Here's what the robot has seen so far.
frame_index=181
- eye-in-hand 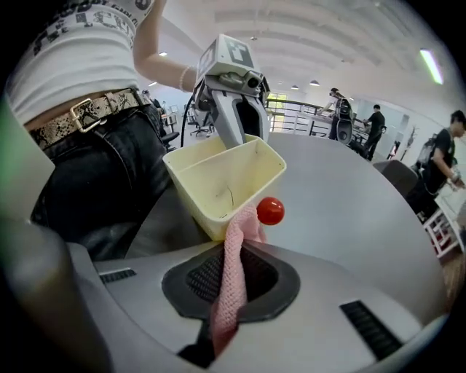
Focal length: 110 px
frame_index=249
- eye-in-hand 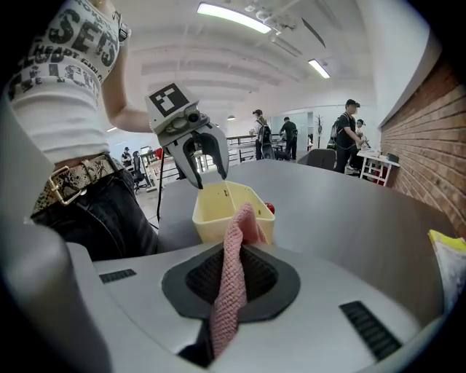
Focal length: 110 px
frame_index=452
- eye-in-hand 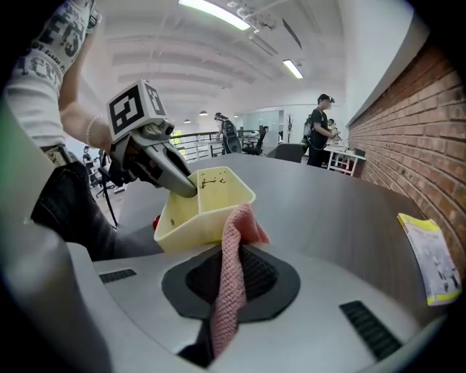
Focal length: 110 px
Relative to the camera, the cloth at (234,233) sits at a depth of 94 millimeters.
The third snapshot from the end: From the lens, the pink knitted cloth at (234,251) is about 84 millimeters away.
